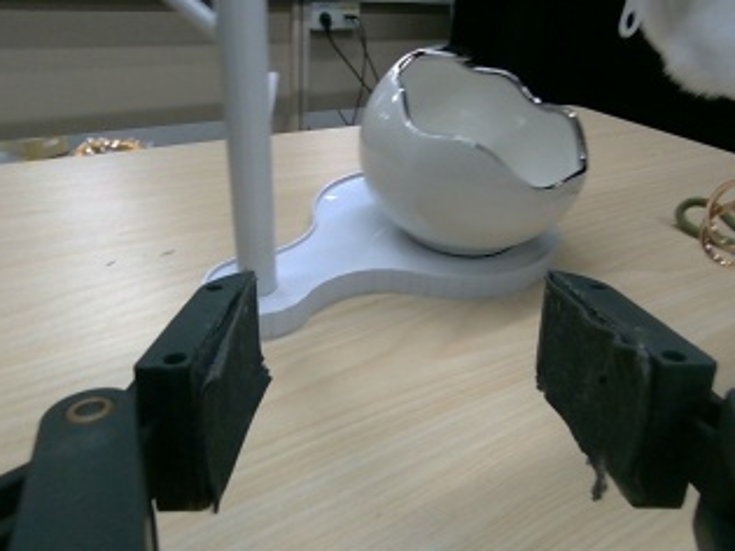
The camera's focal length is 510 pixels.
> Quick check: the white bowl at column 472, row 150 wider than 25 cm? Answer in JSON.
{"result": false}
> Depth estimate for the white bowl at column 472, row 150, please. Answer in cm. Answer in JSON.
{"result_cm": 24.2}
